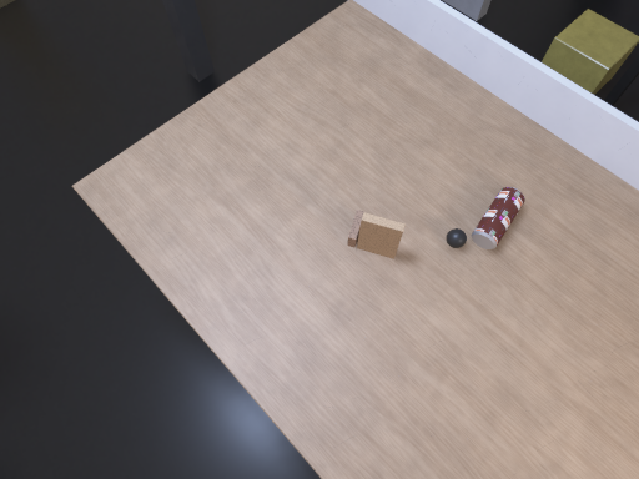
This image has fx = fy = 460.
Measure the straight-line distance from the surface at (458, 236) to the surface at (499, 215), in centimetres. 9.2 cm
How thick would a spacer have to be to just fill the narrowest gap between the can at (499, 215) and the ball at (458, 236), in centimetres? 1.2 cm
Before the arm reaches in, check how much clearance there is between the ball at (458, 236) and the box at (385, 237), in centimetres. 10.1 cm
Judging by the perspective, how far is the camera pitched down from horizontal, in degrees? 64°
